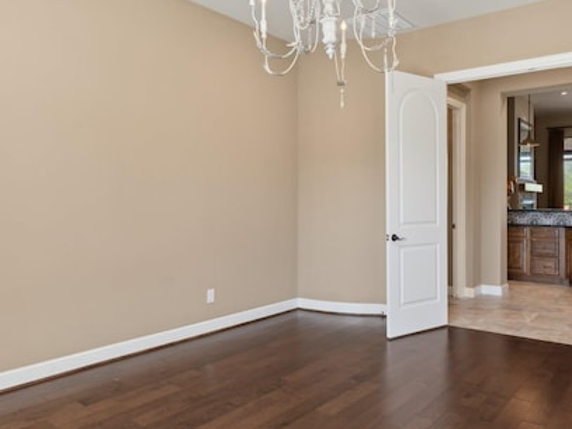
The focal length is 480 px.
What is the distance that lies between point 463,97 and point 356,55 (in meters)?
1.69

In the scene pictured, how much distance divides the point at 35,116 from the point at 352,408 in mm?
2827

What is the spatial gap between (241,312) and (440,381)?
223cm

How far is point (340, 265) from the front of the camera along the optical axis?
17.5 ft

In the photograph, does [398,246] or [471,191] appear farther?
[471,191]

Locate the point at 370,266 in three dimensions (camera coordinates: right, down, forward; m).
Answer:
(0.93, 0.57, 5.22)

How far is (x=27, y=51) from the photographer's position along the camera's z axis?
3.33 m

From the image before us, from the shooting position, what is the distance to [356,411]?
9.30 ft

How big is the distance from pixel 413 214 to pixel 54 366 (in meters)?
3.18

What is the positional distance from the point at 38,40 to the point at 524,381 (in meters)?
4.06

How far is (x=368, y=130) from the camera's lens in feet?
17.0

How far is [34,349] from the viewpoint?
343 cm

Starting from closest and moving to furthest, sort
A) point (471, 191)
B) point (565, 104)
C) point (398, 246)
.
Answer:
point (398, 246)
point (471, 191)
point (565, 104)

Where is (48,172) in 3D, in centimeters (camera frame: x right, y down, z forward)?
(-164, -30, 346)

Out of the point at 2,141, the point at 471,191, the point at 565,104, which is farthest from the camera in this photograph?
the point at 565,104

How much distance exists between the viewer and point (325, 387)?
3.22 m

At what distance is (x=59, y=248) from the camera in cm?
354

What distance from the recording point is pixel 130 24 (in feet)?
12.8

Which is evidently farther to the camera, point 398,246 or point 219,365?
point 398,246

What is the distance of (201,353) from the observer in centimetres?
400

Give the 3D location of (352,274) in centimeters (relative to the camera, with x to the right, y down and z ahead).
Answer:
(74, 66, 529)

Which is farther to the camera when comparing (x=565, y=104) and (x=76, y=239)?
(x=565, y=104)

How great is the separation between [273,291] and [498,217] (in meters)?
3.23
